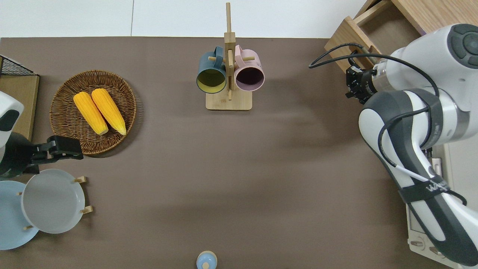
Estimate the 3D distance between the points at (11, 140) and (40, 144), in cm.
5.2
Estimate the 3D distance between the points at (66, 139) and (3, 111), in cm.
11.7
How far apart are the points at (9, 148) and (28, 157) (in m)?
0.037
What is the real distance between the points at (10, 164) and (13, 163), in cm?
0.5
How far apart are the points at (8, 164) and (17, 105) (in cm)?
9.0
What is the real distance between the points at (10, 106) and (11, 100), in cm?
0.9
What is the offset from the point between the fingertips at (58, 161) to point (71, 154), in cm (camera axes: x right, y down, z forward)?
5.5, -1.8, -4.3
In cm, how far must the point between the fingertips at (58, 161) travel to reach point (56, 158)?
7.8
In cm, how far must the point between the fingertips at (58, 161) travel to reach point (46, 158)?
7.8
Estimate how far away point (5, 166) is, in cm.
36.7
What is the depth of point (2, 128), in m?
0.341
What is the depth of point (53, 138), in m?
0.426
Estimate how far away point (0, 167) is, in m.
0.362
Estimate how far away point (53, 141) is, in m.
0.426
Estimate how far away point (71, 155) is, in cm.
47.7
